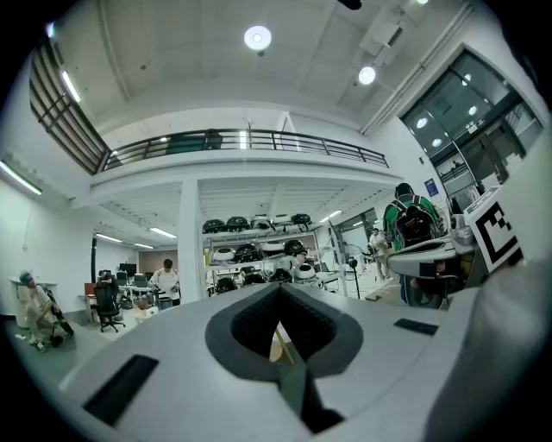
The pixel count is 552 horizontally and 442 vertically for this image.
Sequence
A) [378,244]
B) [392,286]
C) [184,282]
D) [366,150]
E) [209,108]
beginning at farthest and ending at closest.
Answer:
[378,244] → [366,150] → [209,108] → [392,286] → [184,282]

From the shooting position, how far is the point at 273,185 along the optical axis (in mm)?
2671

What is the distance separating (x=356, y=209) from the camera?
5.151m

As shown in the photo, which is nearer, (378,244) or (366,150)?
(366,150)

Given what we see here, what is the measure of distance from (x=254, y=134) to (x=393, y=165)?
14.344 feet

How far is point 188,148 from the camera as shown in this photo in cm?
199.7

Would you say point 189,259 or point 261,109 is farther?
point 261,109

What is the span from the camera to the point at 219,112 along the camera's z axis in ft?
9.216

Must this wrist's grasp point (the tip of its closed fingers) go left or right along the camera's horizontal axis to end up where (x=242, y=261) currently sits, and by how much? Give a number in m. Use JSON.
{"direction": "left", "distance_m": 0.460}

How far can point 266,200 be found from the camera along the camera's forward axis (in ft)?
10.863

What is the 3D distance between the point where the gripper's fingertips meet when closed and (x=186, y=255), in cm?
168.6

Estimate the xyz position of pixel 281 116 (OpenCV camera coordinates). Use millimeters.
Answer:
(100, -3074, 3366)

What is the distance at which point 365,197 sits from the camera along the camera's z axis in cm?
428.7

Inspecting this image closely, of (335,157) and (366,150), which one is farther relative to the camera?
(366,150)

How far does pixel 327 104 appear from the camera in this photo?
3.477 m

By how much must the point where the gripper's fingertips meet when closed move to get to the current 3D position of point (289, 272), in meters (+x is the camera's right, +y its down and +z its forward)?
(0.157, 0.751, 1.738)

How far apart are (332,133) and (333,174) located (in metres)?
2.182

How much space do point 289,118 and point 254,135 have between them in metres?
1.527

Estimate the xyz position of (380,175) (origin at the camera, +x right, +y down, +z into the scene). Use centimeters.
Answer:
(264.3, -110.2, 276.7)

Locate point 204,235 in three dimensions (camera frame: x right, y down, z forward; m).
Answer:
(-0.949, 0.219, 1.549)

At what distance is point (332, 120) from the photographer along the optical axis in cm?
350.4

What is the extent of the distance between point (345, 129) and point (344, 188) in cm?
230.5

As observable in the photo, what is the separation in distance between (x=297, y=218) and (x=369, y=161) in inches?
125.24

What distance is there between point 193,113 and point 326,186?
4066 mm

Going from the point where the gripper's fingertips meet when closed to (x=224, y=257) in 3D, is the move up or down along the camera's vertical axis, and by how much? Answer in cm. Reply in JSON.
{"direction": "down", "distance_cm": 45.0}

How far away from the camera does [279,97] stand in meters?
2.959

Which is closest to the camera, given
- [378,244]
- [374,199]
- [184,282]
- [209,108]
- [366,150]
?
[184,282]
